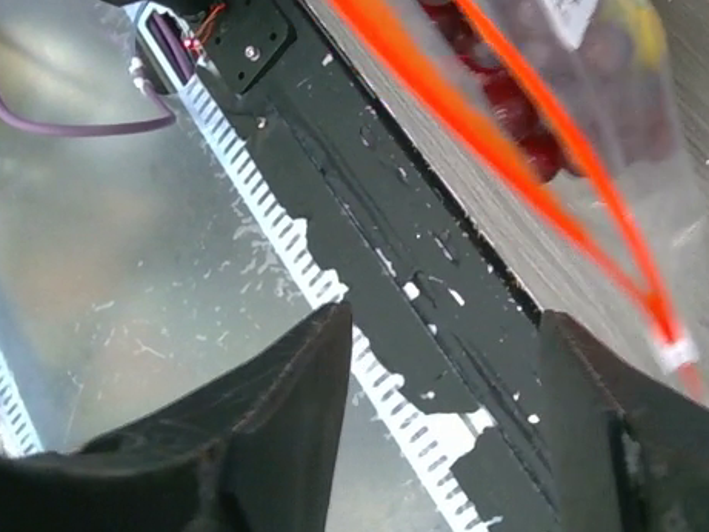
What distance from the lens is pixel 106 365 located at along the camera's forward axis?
627mm

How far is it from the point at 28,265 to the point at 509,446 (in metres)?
0.513

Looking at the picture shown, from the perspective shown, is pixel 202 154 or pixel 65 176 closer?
pixel 202 154

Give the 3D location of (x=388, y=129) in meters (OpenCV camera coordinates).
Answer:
(0.024, -0.093, 0.456)

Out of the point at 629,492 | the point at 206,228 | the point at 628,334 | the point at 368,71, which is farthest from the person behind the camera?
the point at 206,228

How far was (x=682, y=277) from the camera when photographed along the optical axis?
0.344 m

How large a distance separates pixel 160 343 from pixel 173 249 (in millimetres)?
79

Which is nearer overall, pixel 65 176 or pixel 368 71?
pixel 368 71

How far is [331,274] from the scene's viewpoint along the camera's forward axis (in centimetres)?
48.2

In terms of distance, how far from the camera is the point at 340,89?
477mm

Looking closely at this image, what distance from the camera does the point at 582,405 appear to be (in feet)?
0.313

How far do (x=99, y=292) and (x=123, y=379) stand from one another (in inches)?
3.21

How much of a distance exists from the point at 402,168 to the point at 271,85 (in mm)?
134

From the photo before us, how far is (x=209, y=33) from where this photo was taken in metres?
0.542

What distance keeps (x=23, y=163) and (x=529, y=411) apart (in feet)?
1.827

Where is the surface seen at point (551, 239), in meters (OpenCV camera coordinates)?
(0.119, -0.016, 0.390)

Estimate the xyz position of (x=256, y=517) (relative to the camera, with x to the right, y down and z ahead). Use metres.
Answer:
(-0.011, 0.030, 0.084)

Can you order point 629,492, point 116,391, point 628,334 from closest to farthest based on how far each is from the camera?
1. point 629,492
2. point 628,334
3. point 116,391

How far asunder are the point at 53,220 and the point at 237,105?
0.252 meters

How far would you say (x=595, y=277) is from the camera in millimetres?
372

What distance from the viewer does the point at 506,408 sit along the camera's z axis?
406 mm

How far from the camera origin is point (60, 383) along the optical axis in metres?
0.666

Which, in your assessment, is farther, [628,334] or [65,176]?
[65,176]
